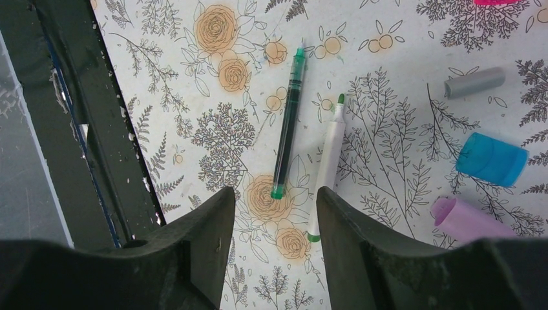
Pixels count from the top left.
The straight-line distance between the gripper tips and the green cap at (276, 194) is 73 mm.
Relative to my fingers, the lilac cap at (468, 225) is on my right.
From the viewpoint of this photo, the lilac cap at (468, 225) is 173 mm away.
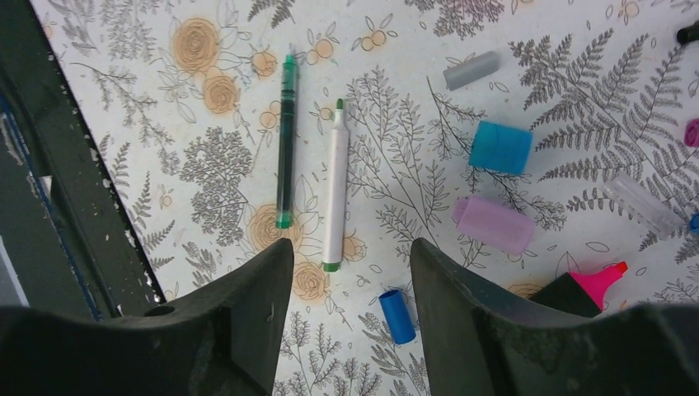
The straight-line distance between the gripper tips and the green cap at (330, 267) is 88 mm.
Relative to my fingers, the blue cap at (394, 308) is on my right.
From the viewpoint of this photo, the blue cap at (394, 308) is 222 mm away.
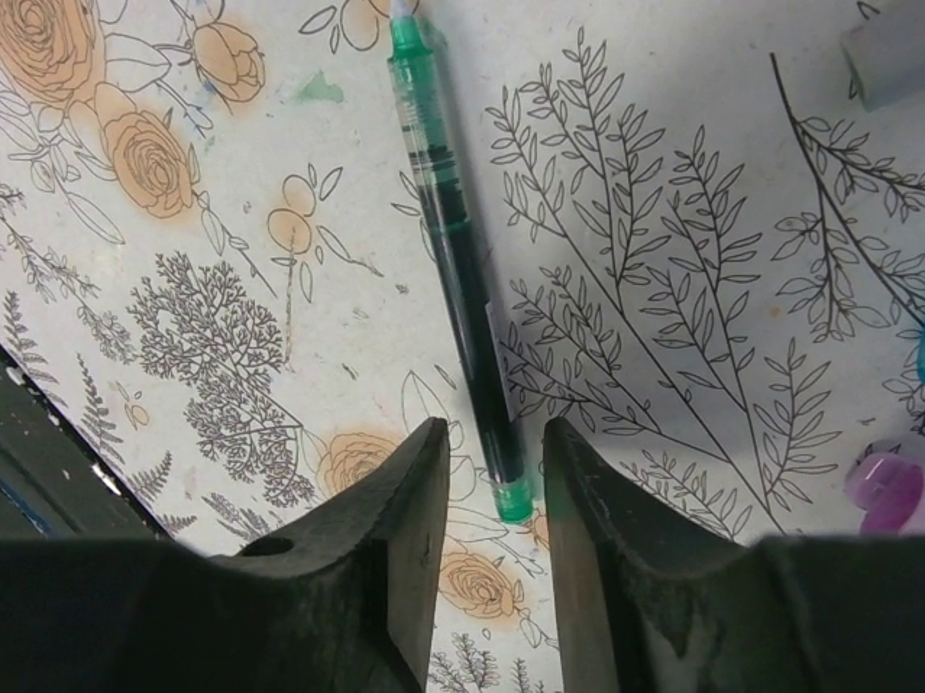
The straight-line distance between the gripper tips and the slim green pen at (413, 64) is 81 mm.
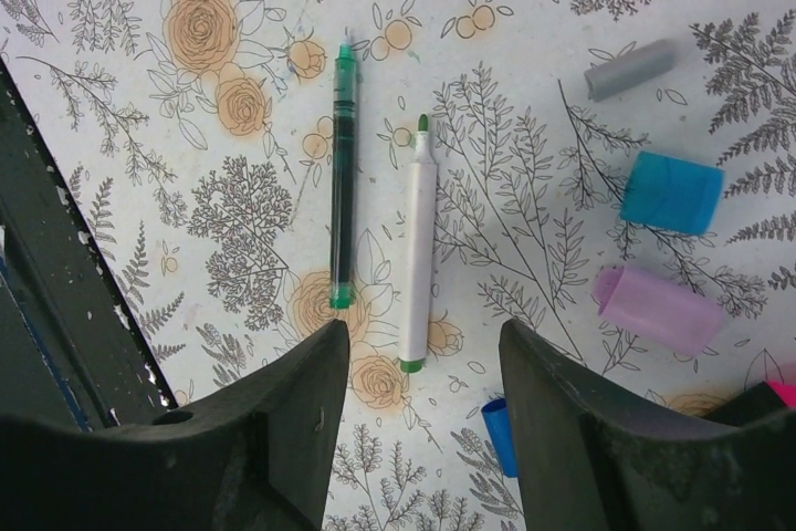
The straight-line distance between the gripper tips and the blue cap at (673, 187) is 108 mm.
